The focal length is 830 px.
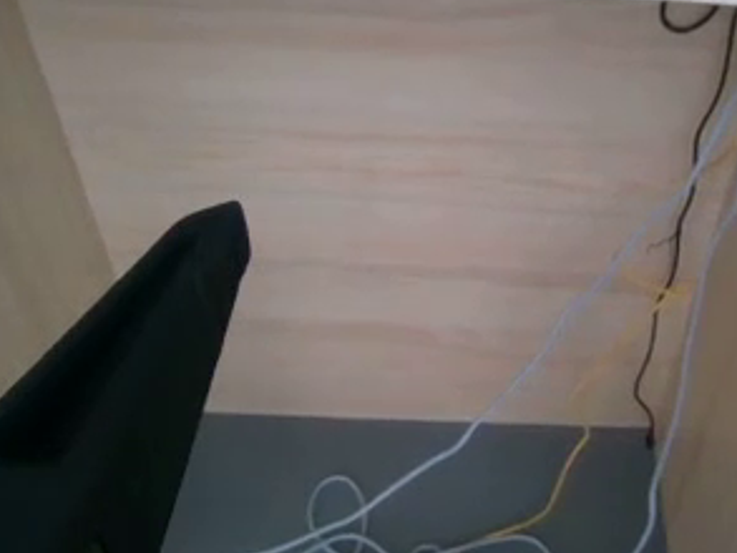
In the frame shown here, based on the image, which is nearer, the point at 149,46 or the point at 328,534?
the point at 149,46

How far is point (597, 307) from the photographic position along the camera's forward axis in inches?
42.39

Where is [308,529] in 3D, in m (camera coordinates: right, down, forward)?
(-0.073, 0.352, 1.216)

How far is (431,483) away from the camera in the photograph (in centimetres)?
123.5

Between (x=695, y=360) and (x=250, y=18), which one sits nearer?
(x=250, y=18)

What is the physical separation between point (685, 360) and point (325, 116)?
552 mm

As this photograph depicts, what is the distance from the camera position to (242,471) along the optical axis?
129.0cm

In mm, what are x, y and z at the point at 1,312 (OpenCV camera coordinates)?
(-349, 35, 903)

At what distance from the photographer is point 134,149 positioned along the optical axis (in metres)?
0.99

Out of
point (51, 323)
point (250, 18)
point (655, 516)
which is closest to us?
point (250, 18)

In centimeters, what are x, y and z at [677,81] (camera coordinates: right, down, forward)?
(32.5, -20.4, 83.2)

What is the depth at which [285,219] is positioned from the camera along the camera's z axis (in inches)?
40.89

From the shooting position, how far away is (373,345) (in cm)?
119.3

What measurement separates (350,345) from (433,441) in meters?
0.21

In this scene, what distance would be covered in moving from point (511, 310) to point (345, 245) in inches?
9.30

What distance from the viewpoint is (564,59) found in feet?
2.74

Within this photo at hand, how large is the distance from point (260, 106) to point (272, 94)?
0.072 feet

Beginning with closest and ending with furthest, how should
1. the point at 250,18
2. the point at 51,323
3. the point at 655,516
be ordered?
the point at 250,18 < the point at 51,323 < the point at 655,516

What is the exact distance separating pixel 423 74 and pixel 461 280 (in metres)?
0.30

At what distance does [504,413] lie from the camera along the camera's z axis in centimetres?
127.8

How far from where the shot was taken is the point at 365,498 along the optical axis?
1.23 m

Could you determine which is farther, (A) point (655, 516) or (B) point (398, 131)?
(A) point (655, 516)
